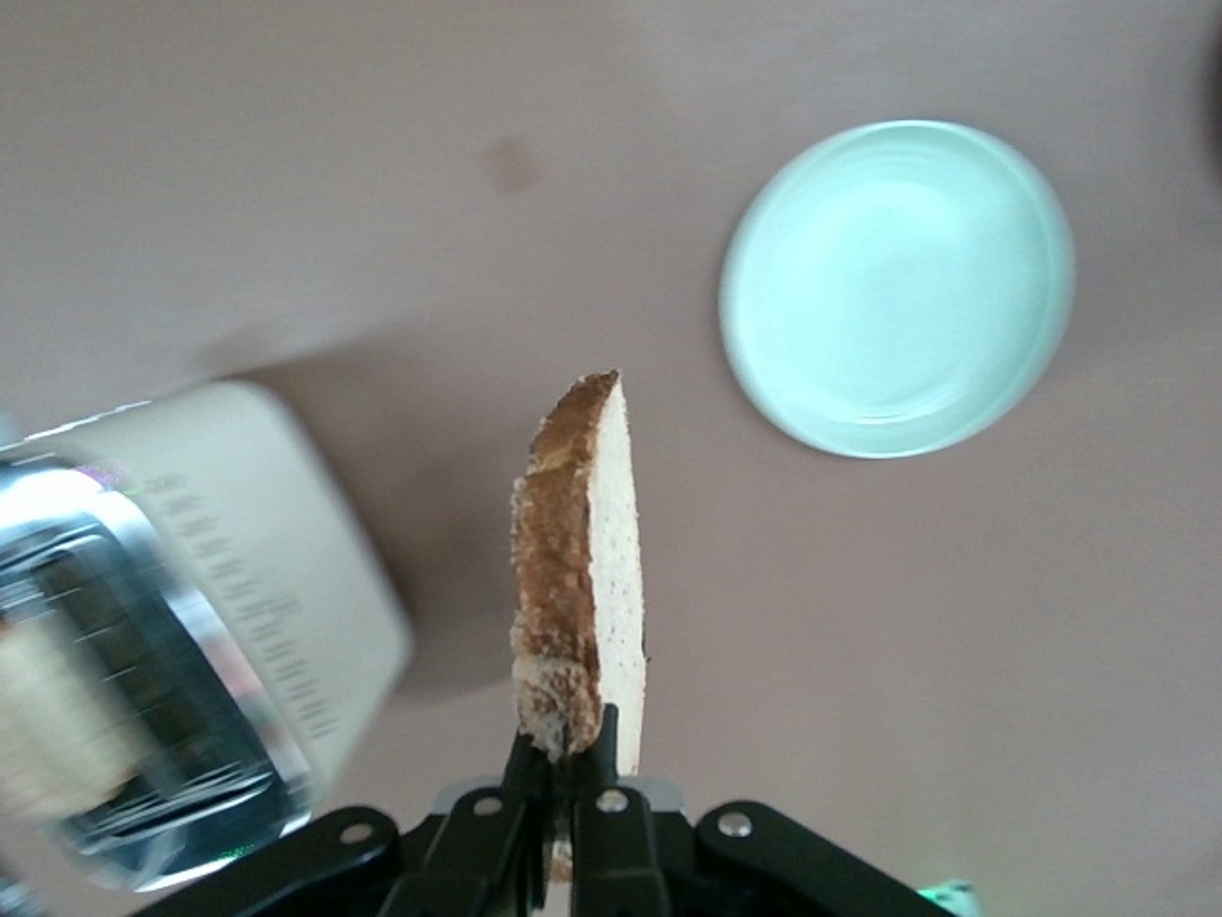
### Tell me how wide the pale mint plate is. [inches] Reply in plain English.
The true width of the pale mint plate is 9 inches.

### Guess how far the toaster is from the lens. [inches] Reply in plain English.
From the look of it, the toaster is 14 inches from the camera.

### Depth of the pale mint plate from the viewer (inches)? Reply in plain English.
The pale mint plate appears at a camera distance of 18 inches.

